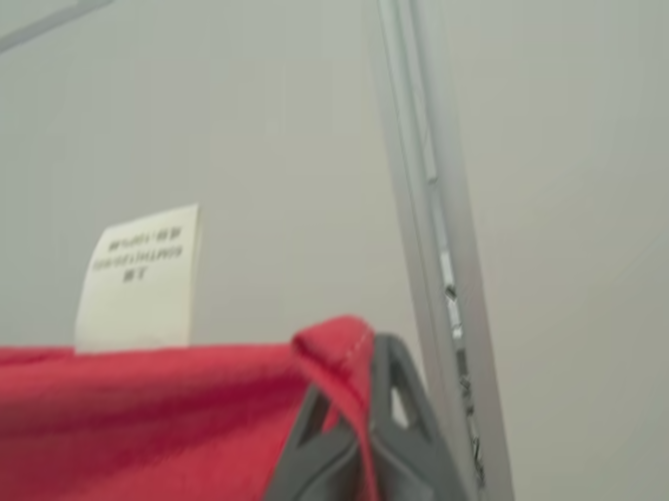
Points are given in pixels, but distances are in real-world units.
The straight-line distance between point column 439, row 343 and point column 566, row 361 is 13 centimeters.
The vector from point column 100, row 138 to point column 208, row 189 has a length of 18 centimeters.
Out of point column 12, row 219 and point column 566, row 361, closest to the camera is point column 566, row 361.
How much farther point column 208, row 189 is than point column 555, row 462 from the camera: 12 centimeters.
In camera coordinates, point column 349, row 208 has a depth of 60 centimeters.
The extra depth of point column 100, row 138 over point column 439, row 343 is 17 centimeters.
